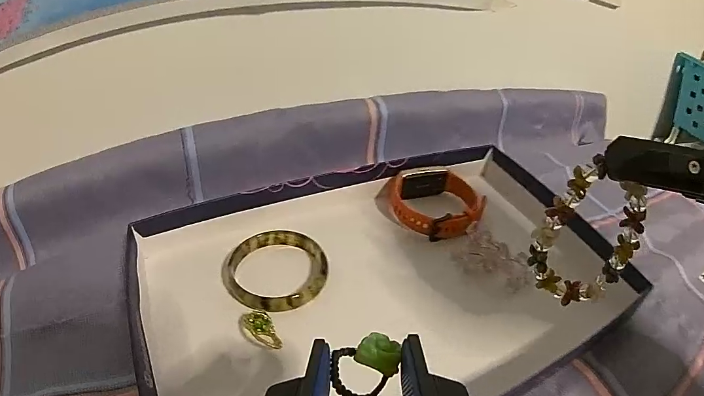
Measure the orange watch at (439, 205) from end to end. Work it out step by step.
True size ≈ 6.7 cm
Edge pixels: (394, 177), (470, 224)
Apparent size = √((470 - 394)² + (224 - 177)²) = 89 px
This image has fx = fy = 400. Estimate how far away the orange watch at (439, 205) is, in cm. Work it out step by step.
Depth = focal length · true size / apparent size = 400 · 6.7 / 89 = 30.1 cm
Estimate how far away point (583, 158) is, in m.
0.402
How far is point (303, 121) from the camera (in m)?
0.330
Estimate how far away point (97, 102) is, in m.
0.246
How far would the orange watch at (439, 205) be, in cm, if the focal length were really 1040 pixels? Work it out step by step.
Depth = focal length · true size / apparent size = 1040 · 6.7 / 89 = 78.3 cm
